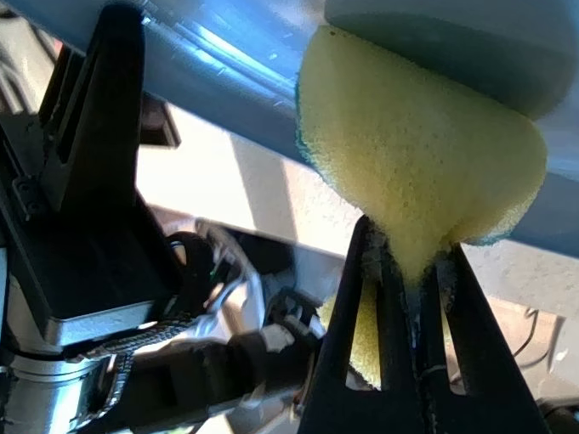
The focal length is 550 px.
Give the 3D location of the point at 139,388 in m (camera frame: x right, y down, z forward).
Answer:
(-0.144, 0.166, 0.535)

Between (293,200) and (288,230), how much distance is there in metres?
0.046

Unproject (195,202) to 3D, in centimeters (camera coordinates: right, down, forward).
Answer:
(-12.4, -1.8, 75.7)

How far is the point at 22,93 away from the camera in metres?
1.257

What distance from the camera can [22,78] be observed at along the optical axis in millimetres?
1219

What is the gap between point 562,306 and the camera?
325mm

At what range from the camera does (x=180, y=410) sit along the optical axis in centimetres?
54.8

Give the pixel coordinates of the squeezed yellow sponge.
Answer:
(411,145)

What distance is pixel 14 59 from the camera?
120.8cm

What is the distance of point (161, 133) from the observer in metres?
0.740

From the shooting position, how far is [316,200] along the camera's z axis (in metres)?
0.504

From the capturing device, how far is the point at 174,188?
79.3cm
